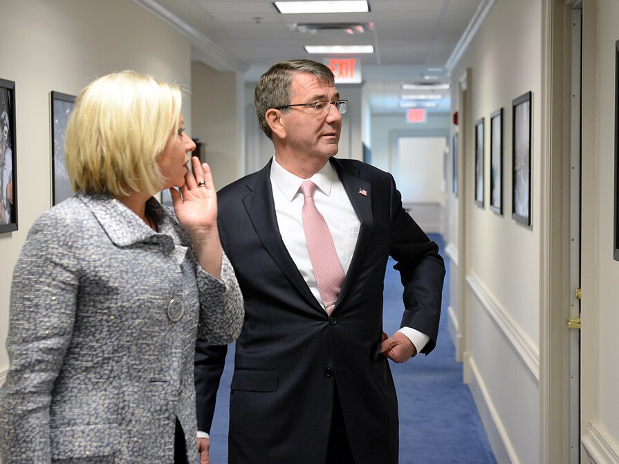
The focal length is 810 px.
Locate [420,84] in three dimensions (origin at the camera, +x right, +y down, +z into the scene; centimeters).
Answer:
(185, -245, 1353)

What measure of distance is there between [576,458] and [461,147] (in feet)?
13.8

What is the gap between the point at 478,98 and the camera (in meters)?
6.28

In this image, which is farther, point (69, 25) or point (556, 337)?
point (69, 25)

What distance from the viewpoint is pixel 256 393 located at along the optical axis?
6.85 ft

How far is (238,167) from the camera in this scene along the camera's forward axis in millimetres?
9821

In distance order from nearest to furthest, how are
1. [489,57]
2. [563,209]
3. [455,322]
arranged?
[563,209] < [489,57] < [455,322]

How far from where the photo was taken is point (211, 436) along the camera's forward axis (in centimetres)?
505

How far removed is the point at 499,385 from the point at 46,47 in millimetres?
3197

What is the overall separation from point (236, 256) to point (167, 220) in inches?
20.9

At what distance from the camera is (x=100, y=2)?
16.5 ft

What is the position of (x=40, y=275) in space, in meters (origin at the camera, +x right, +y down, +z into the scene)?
(-0.45, 0.07, 1.34)

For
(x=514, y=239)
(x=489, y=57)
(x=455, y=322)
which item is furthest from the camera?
(x=455, y=322)

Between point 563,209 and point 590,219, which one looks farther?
point 563,209

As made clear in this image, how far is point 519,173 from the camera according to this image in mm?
4074

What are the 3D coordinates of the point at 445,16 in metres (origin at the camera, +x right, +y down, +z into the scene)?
(1.09, -1.72, 6.51)

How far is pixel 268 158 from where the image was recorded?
12.7 meters

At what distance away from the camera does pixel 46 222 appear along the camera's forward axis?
137cm

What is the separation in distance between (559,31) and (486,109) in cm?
246

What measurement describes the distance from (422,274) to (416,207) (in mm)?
21595

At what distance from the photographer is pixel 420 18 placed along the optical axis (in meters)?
6.64

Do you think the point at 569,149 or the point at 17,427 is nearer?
the point at 17,427

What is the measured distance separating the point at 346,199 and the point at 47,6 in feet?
8.74
